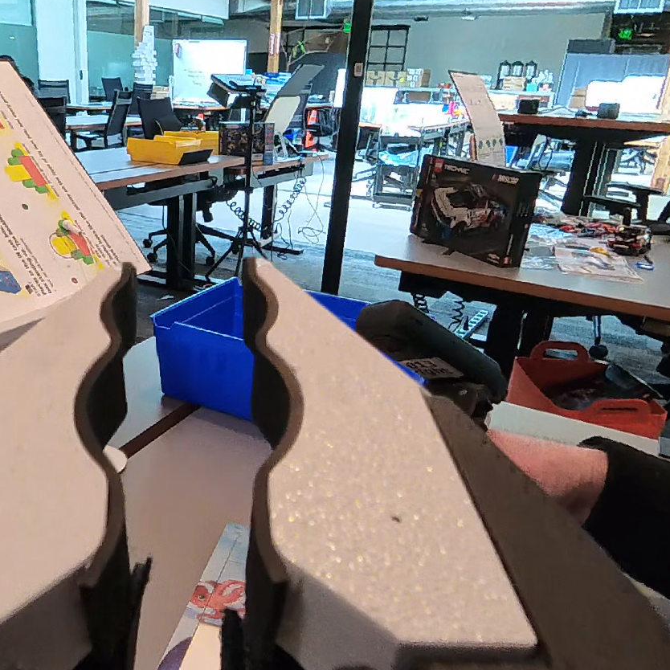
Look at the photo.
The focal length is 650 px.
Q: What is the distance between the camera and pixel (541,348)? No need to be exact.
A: 250 centimetres
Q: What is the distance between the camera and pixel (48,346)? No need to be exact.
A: 10 centimetres
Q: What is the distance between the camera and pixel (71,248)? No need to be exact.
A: 58 centimetres
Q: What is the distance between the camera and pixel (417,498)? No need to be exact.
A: 8 centimetres
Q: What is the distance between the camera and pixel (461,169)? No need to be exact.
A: 207 centimetres
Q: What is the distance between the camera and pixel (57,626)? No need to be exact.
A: 6 centimetres
